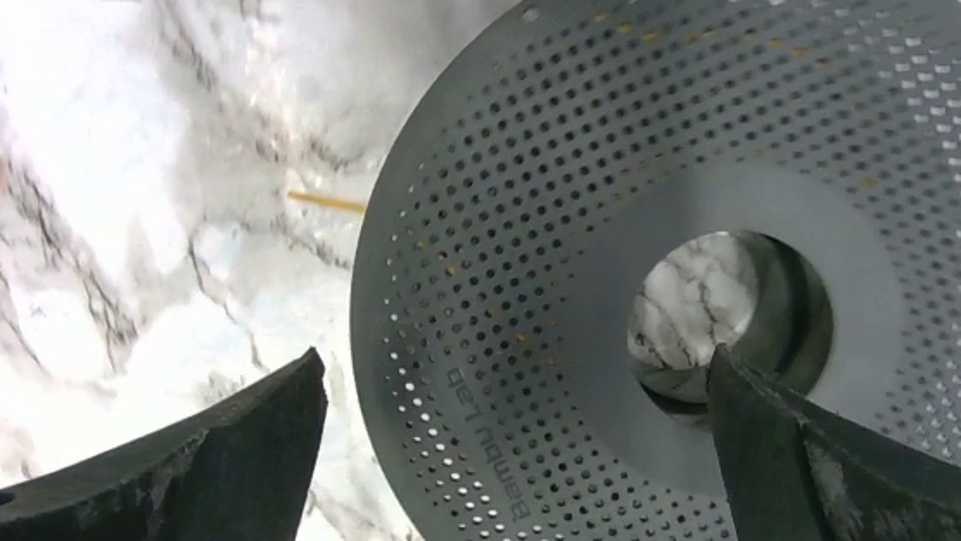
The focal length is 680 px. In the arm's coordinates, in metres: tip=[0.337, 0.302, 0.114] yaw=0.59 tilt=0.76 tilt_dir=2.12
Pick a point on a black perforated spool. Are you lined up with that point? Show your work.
Black perforated spool: at (782, 87)
Where the gripper would land if it went straight down: (515, 346)
Offset right in the image ≈ 0.067 m
Offset up in the image ≈ 0.064 m
Image right, in the arm's axes = (cos(yaw), sin(yaw)) = (cos(0.59), sin(0.59)) = (0.831, 0.556)
Image up, in the arm's axes = (-sin(yaw), cos(yaw)) = (-0.556, 0.831)
Move = offset right · image right + offset up · image up = 0.067 · (0.831, 0.556) + 0.064 · (-0.556, 0.831) = (0.020, 0.090) m
Goal = tip + move = (0.337, 0.302) + (0.020, 0.090) = (0.357, 0.392) m
Distance to move = √(0.020² + 0.090²) = 0.092 m
Lined up (within 0.02 m)? 0.092 ≥ 0.02, so no
